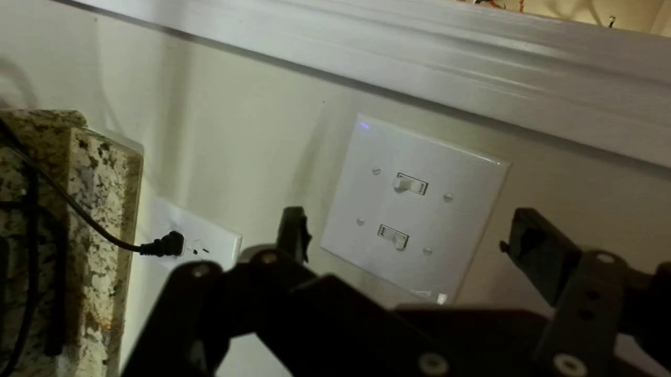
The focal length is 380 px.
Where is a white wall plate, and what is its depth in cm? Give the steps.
Pixel: (413, 209)
Edge pixels: (337, 187), (480, 235)
Apparent size = sqrt((480 - 337)^2 + (235 - 187)^2) = 151 px
True size ≈ 12.1 cm
Depth = focal length * true size / apparent size = 380 * 12.1 / 151 = 30.5 cm
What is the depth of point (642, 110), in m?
0.23
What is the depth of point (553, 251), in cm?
12.9
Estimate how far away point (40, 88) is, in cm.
51.1
